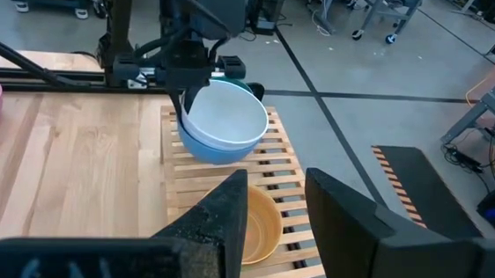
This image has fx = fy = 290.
The z-distance from the camera to the blue bowl at x=208, y=155 is 17 inches.
Measured left/right from the fingertips, the white bowl at x=225, y=120 sits 2 inches to the left.
To be in line with the blue bowl at x=208, y=155, the fingertips should slide 3 inches to the left.
The distance between the lens and the white bowl at x=225, y=120 is 20 inches.
